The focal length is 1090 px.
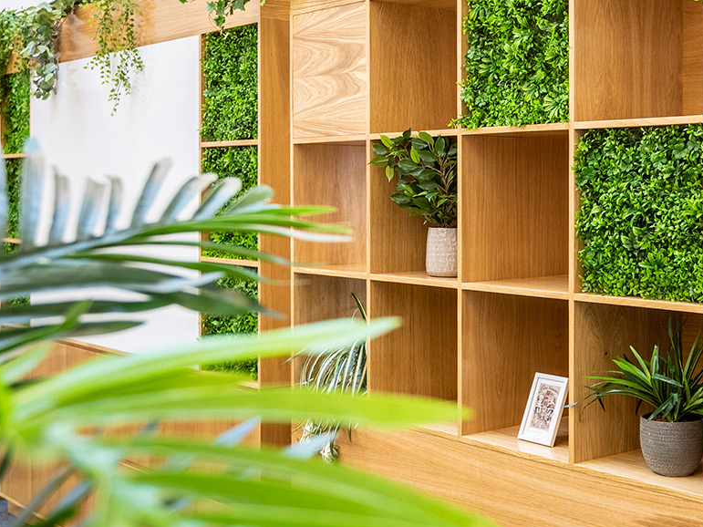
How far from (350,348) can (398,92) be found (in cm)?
88

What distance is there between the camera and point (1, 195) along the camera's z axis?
1.01 metres

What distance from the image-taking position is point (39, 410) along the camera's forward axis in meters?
0.59

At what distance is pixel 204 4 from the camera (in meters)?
4.25

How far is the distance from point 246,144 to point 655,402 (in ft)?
6.26

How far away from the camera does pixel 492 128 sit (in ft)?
9.93

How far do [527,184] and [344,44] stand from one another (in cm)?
78

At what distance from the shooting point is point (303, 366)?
394 centimetres

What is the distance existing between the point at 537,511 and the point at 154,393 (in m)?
2.49

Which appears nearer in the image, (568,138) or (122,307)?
(122,307)

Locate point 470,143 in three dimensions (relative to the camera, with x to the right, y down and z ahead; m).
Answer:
(0.35, -0.35, 3.16)

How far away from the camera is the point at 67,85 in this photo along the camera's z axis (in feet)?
17.9

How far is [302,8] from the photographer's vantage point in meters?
3.77

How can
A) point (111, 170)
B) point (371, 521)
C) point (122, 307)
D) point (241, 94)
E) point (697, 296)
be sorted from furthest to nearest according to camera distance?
point (111, 170) > point (241, 94) > point (697, 296) > point (122, 307) > point (371, 521)

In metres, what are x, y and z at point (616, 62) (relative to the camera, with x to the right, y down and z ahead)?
(0.70, -0.54, 2.82)

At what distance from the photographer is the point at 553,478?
9.53ft

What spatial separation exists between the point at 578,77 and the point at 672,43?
1.31ft

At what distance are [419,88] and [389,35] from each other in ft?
0.67

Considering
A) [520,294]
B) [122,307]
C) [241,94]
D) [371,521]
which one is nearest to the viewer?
[371,521]

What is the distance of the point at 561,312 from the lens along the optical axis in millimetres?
3363

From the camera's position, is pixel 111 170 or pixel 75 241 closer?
pixel 75 241

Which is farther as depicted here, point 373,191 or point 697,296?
point 373,191

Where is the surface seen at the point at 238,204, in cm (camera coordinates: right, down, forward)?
(-10, -6, 108)
